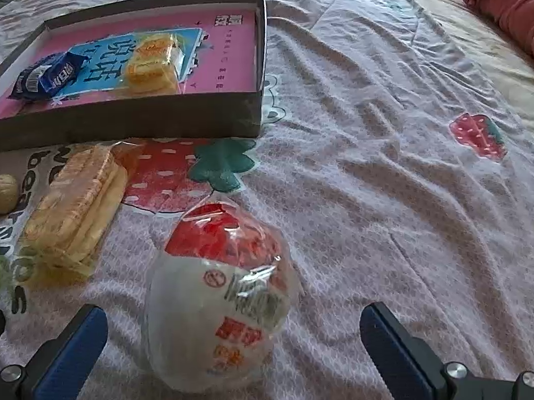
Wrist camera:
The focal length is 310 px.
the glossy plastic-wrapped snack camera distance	8.8 centimeters
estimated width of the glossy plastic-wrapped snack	4.9 centimeters
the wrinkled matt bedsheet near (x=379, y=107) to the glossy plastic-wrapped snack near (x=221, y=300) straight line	20.0 centimeters
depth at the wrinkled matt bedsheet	20.9 centimeters
